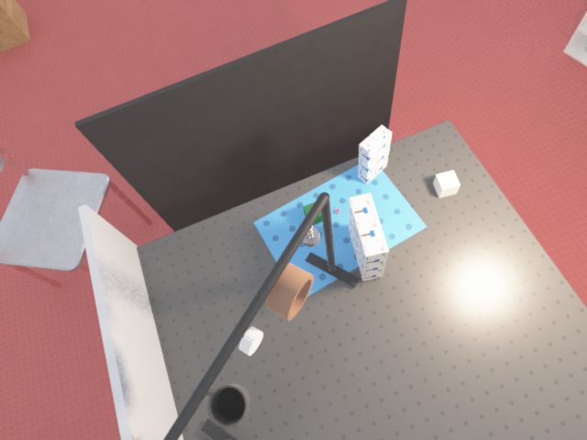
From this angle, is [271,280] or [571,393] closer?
[271,280]

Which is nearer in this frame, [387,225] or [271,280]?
[271,280]

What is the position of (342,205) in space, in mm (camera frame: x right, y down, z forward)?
(148, -43, 1277)

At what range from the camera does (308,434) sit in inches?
40.58

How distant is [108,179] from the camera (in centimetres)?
180.3

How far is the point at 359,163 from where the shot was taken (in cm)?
123.3

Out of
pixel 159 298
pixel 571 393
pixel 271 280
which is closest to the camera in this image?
pixel 271 280

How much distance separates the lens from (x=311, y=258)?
3.952 feet

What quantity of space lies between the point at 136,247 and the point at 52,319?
43.05 inches

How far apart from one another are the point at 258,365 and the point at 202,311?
221mm

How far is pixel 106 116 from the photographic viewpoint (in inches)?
50.50

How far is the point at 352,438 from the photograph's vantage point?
1017mm

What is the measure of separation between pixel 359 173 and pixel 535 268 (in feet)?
1.792

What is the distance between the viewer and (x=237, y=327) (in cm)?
70.0

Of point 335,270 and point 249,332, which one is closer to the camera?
point 249,332

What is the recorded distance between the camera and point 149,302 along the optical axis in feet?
4.004

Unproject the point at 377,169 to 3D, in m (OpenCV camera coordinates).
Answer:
(0.253, -0.153, 1.274)

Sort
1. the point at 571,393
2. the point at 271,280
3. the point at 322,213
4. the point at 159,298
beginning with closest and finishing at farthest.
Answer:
the point at 271,280, the point at 322,213, the point at 571,393, the point at 159,298

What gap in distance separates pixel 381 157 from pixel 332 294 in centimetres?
42.0

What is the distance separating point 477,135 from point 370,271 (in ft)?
4.792

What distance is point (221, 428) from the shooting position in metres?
1.048

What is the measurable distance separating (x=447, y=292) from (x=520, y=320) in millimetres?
188

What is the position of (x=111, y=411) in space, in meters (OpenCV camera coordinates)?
(-0.794, 0.834, 1.842)
